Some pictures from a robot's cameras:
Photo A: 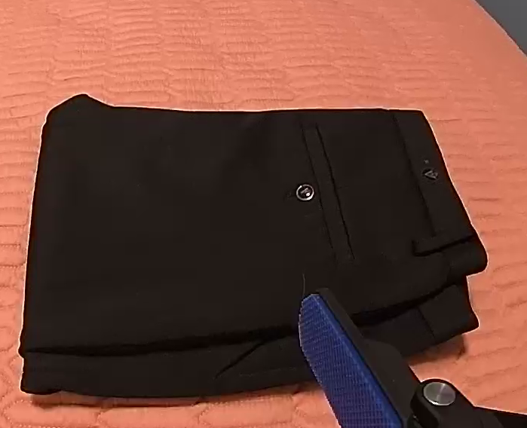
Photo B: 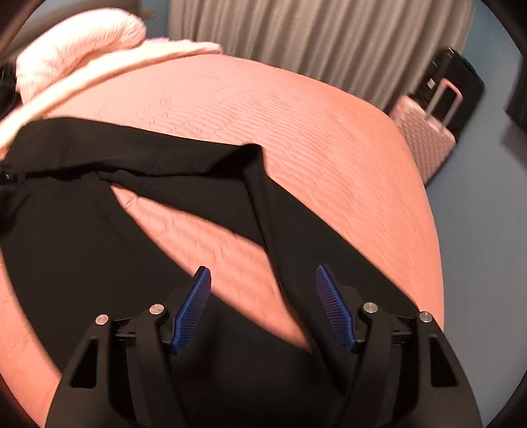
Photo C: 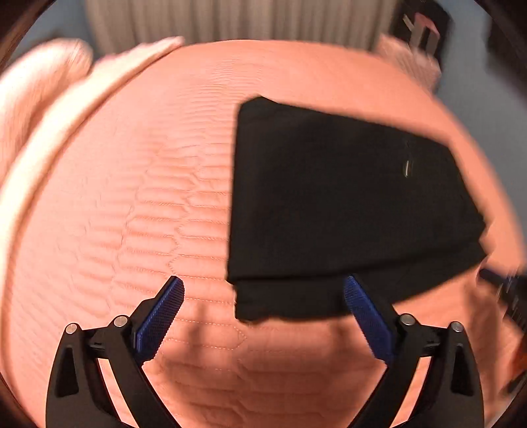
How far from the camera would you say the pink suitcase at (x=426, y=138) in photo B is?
It's 805 millimeters away.
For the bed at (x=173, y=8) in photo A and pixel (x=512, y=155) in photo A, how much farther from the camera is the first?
Approximately 97 millimeters.
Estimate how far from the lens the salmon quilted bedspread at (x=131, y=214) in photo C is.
Estimated at 183 millimeters.
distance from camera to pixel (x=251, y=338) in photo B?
The camera is 143 millimeters from pixel (x=251, y=338) in photo B.
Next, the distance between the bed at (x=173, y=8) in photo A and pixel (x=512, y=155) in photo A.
Close to 430 millimeters.
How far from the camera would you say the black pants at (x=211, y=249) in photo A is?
Its depth is about 328 millimeters.
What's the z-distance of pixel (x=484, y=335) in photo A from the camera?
The depth is 317 millimeters.
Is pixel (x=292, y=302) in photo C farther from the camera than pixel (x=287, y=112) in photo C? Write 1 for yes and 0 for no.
0
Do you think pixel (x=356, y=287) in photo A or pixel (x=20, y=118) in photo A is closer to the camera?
Pixel (x=356, y=287) in photo A is in front.
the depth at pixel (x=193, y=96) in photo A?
Looks like 432 millimeters.
